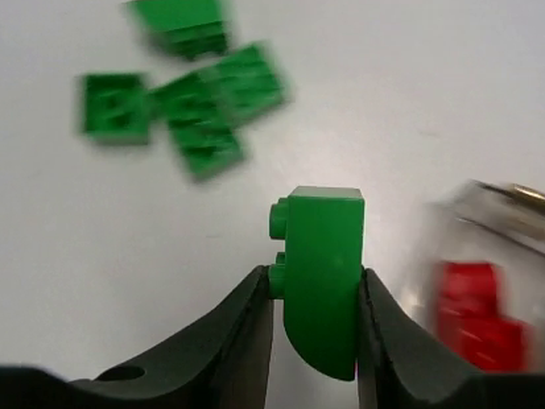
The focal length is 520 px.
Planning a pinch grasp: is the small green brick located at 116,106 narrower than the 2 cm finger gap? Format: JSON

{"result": false}

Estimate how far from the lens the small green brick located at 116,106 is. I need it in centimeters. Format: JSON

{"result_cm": 25.6}

